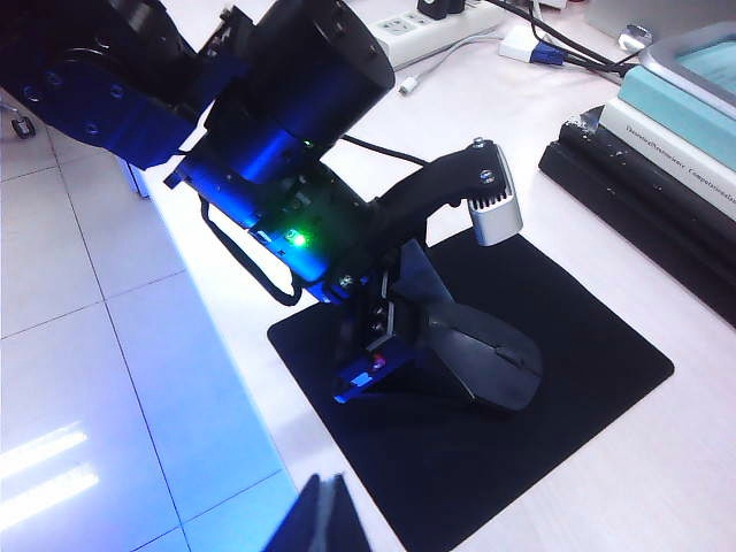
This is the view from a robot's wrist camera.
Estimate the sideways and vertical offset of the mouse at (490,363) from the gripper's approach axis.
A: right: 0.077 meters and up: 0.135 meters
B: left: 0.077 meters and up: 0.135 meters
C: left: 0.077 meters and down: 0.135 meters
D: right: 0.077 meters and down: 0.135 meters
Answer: D: right: 0.077 meters and down: 0.135 meters
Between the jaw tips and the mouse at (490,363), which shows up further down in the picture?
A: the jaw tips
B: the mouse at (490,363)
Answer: A: the jaw tips
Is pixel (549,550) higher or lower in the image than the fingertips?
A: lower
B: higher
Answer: A: lower
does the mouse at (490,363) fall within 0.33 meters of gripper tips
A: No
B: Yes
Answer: B: Yes
